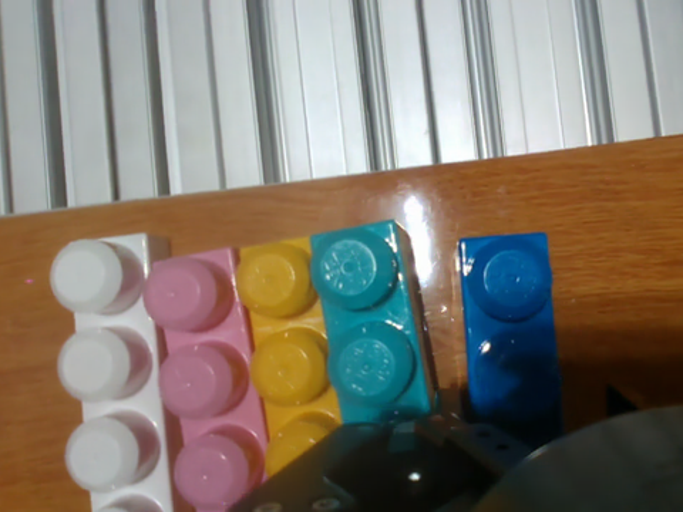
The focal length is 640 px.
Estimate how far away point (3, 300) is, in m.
0.27
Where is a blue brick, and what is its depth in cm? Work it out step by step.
Pixel: (507, 276)
Edge pixels: (466, 344), (554, 338)
Size in pixels = sqrt((554 - 466)^2 + (344 - 338)^2) = 88 px
True size: about 2.9 cm
Depth = focal length * true size / size in pixels = 640 * 2.9 / 88 = 21.1 cm
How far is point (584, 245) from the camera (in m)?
0.26
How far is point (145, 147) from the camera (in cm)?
27.2
